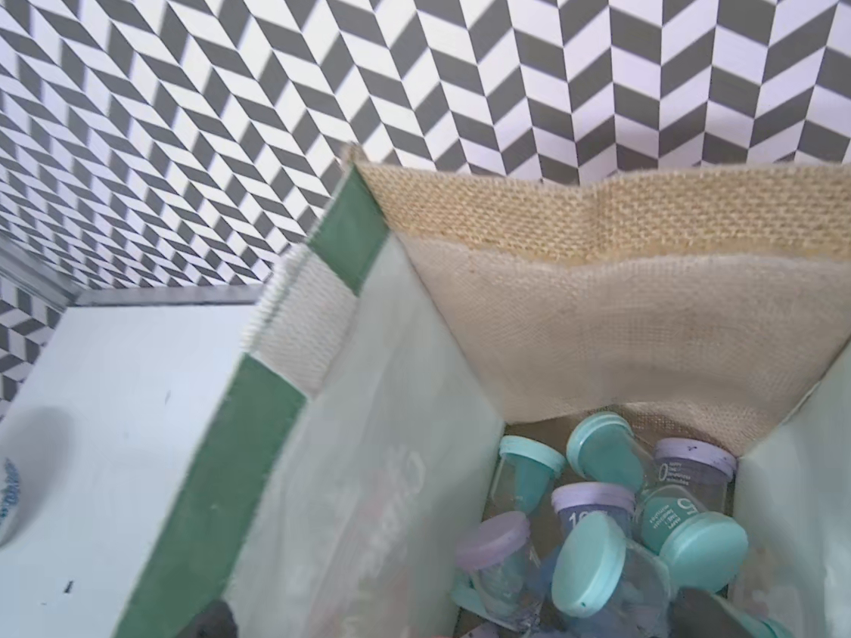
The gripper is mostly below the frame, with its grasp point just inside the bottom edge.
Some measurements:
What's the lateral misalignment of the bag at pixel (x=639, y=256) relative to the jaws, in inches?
Maybe 2.8 in right.
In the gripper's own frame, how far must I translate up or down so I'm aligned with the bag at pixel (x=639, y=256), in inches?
Shift 1.3 in up.
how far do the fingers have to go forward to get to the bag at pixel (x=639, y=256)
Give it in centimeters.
About 9.3 cm.
